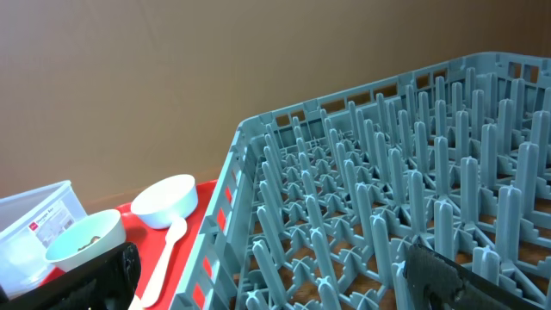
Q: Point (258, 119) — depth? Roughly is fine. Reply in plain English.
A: The depth is 580 millimeters.
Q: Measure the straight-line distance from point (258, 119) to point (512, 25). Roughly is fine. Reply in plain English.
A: 509 millimeters
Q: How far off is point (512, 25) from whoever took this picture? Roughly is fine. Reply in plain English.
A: Roughly 517 millimeters.
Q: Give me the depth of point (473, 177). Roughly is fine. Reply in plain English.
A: About 285 millimeters.
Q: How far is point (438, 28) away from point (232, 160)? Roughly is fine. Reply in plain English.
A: My estimate is 462 millimeters.
